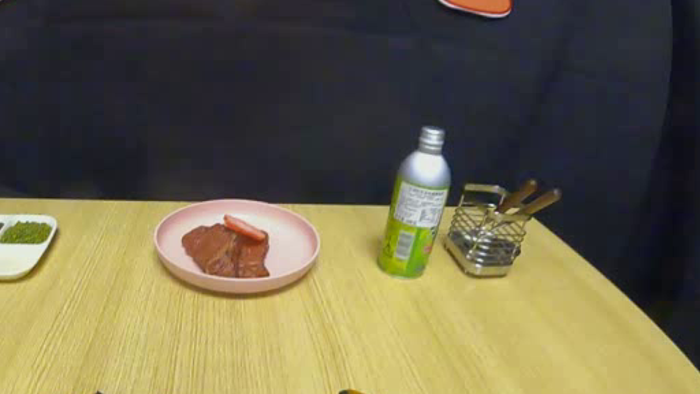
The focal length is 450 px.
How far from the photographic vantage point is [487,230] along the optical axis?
56.2 centimetres

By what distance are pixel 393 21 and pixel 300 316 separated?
561mm

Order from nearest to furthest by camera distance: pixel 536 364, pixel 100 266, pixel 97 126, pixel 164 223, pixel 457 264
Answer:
pixel 536 364 < pixel 100 266 < pixel 164 223 < pixel 457 264 < pixel 97 126

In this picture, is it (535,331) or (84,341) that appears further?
(535,331)

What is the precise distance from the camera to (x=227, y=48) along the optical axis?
68.4cm

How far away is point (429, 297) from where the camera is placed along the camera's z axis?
0.522 m

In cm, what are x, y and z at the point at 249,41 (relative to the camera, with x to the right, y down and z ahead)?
(-15.1, -29.5, 68.5)

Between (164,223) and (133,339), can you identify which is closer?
(133,339)

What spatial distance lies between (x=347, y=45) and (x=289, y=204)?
1.062 feet

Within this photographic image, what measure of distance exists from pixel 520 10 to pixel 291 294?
2.296ft

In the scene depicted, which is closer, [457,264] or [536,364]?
[536,364]

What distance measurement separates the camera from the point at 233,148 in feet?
2.498

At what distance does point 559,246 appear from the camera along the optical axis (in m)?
0.706

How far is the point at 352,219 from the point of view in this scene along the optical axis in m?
0.713

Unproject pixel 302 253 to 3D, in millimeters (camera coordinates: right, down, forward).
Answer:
(-57, 81, 551)

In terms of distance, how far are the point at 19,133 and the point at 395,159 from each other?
2.367ft

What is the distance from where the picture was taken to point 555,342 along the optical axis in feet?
1.500

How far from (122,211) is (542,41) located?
2.729 ft

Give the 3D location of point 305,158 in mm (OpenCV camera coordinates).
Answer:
(-77, -79, 791)

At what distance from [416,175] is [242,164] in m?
0.383

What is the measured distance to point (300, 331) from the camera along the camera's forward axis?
1.393 ft

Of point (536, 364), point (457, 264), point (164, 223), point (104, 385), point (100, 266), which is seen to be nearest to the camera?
point (104, 385)

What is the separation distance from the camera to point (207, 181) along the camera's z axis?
30.67 inches
